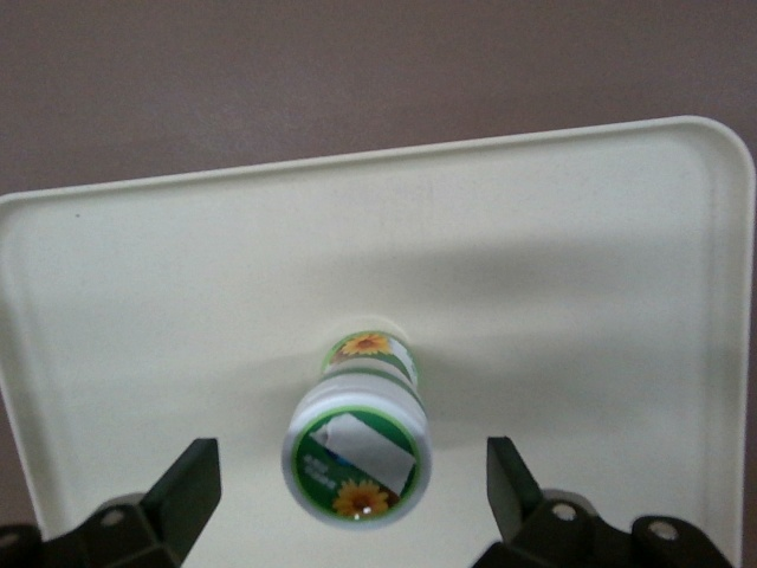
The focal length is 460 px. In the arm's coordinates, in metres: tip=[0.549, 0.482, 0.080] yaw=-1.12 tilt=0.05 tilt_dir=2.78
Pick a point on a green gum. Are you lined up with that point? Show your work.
Green gum: at (356, 456)
Going straight down, the gripper lands at: (355, 441)
Error right in the image ≈ 0.000 m
Error up in the image ≈ -0.004 m
Image right, in the arm's axes = (cos(yaw), sin(yaw)) = (cos(-1.12), sin(-1.12)) = (0.436, -0.900)
Image up, in the arm's axes = (-sin(yaw), cos(yaw)) = (0.900, 0.436)
Move = error right × image right + error up × image up = 0.000 × (0.436, -0.900) + (-0.004) × (0.900, 0.436) = (-0.004, -0.002) m
Target = tip + move = (0.549, 0.482) + (-0.004, -0.002) = (0.545, 0.480) m
Length of the move = √((-0.004)² + (-0.002)²) = 0.004 m
Lined up (within 0.02 m)? 0.004 < 0.02, so yes
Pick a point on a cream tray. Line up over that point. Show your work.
Cream tray: at (568, 272)
Going straight down, the gripper lands at: (355, 441)
Error right in the image ≈ 0.101 m
Error up in the image ≈ 0.045 m
Image right, in the arm's axes = (cos(yaw), sin(yaw)) = (cos(-1.12), sin(-1.12)) = (0.436, -0.900)
Image up, in the arm's axes = (-sin(yaw), cos(yaw)) = (0.900, 0.436)
Move = error right × image right + error up × image up = 0.101 × (0.436, -0.900) + 0.045 × (0.900, 0.436) = (0.085, -0.071) m
Target = tip + move = (0.549, 0.482) + (0.085, -0.071) = (0.634, 0.411) m
Length of the move = √(0.085² + (-0.071)²) = 0.111 m
Lined up to begin with (within 0.02 m)? 0.111 ≥ 0.02, so no
